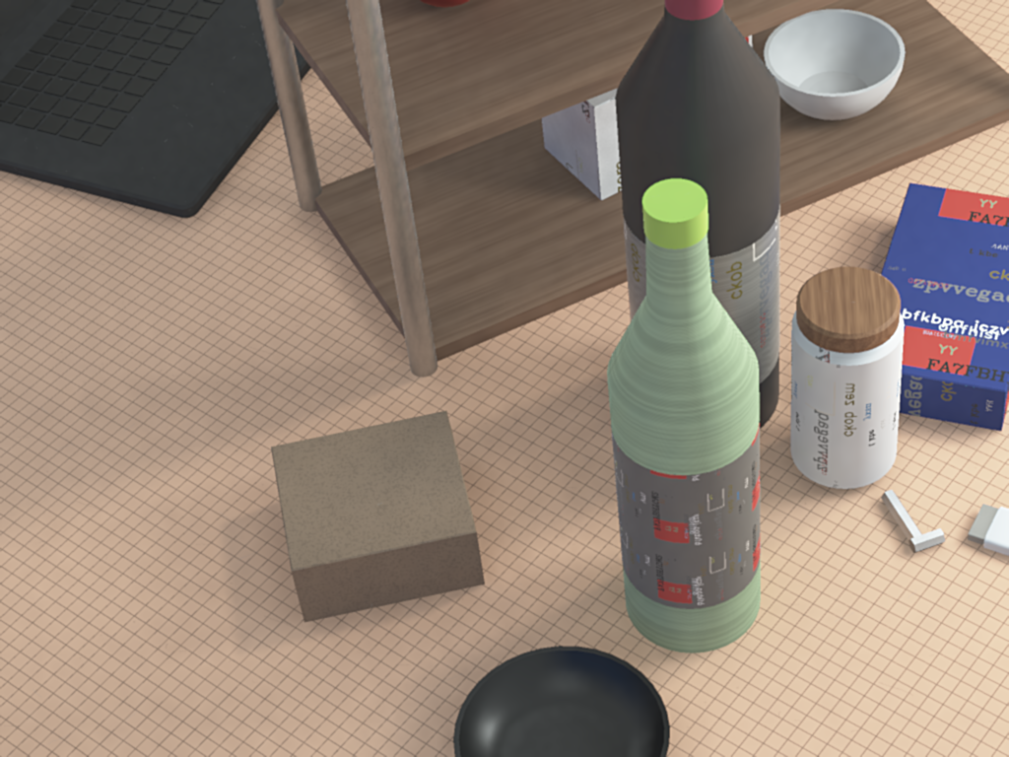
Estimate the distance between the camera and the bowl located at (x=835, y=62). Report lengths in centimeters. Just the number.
151
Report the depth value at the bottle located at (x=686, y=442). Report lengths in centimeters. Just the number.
108
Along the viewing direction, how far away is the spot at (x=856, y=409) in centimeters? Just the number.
122
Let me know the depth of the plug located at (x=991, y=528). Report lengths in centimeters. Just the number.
124
